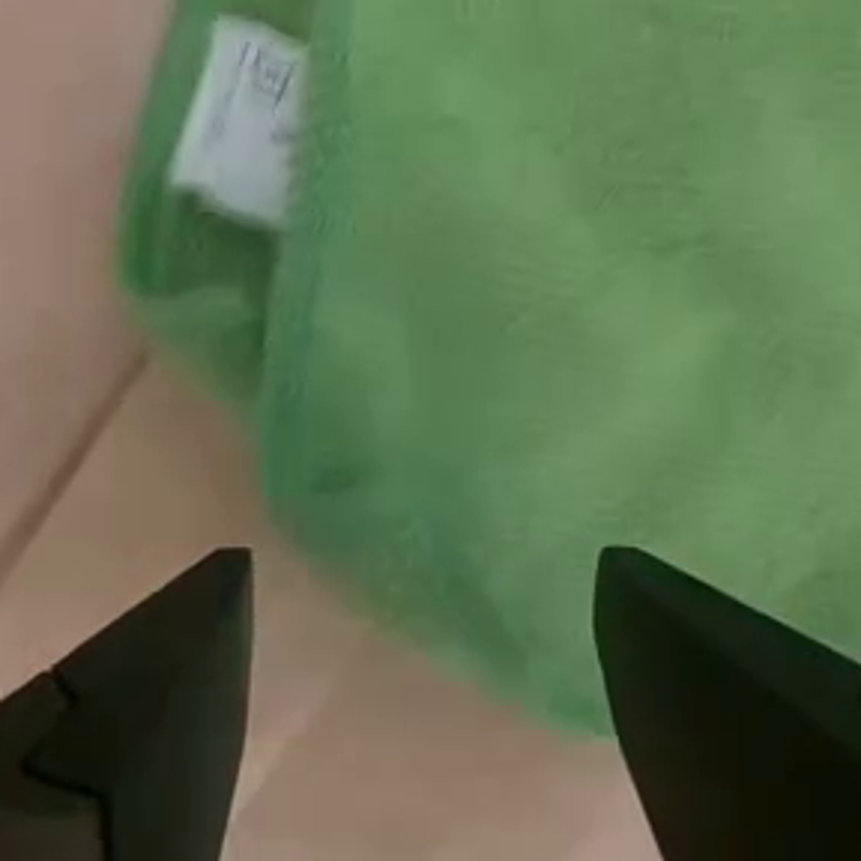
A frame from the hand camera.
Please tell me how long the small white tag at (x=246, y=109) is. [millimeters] 22mm.
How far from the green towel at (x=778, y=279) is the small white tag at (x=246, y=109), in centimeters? Just about 8cm.
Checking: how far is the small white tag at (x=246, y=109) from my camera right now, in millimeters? Around 119mm.
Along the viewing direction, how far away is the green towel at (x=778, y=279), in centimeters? It's 13cm away.
